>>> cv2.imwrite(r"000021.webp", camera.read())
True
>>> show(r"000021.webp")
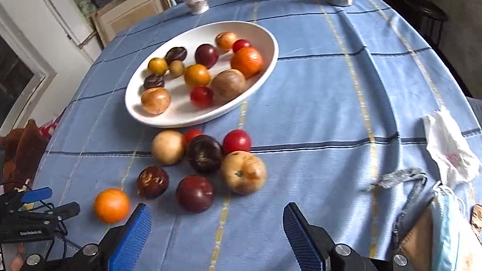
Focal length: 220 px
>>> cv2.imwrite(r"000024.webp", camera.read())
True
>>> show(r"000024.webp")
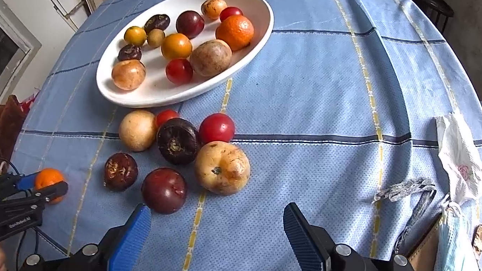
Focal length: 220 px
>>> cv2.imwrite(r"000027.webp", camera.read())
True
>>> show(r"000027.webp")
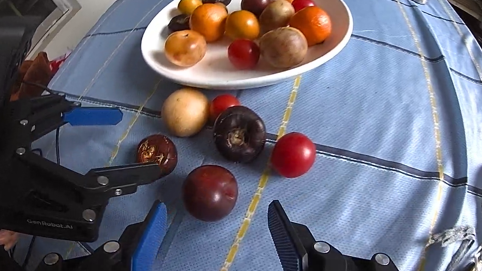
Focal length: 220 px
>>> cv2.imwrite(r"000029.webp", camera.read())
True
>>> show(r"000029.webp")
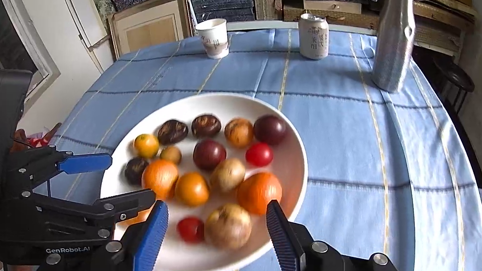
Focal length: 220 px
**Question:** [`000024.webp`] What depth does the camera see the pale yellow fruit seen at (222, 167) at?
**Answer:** Roughly 16.2 centimetres.

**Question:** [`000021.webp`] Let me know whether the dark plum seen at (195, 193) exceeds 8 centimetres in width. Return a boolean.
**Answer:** False

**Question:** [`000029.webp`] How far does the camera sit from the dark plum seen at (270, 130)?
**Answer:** About 24.5 centimetres from the camera.

